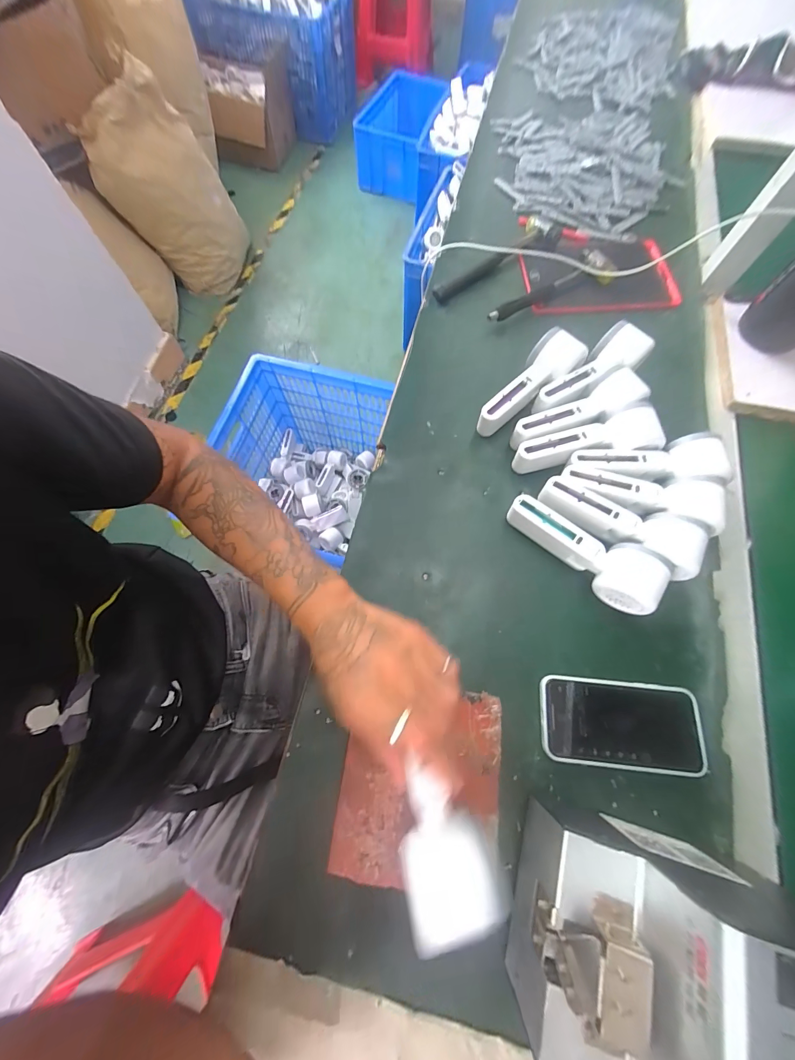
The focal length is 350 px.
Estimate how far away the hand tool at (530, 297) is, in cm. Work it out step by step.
Edge pixels: (488, 319), (584, 276)
Physical size across the line of sight ≈ 15.4 cm
Size in the image = √((584 - 488)² + (319 - 276)²) = 105 px
Distance = focal length × physical size / size in the image = 350 × 15.4 / 105 = 51.3 cm
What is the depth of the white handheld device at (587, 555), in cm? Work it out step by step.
Edge pixels: (506, 521), (662, 596)
Physical size across the line of sight ≈ 18.4 cm
Size in the image = √((662 - 506)² + (596 - 521)²) = 173 px
Distance = focal length × physical size / size in the image = 350 × 18.4 / 173 = 37.2 cm
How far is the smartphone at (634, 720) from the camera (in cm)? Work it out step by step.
Edge pixels: (541, 718), (703, 734)
Physical size across the line of sight ≈ 15.7 cm
Size in the image = √((703 - 541)² + (734 - 718)²) = 163 px
Distance = focal length × physical size / size in the image = 350 × 15.7 / 163 = 33.7 cm
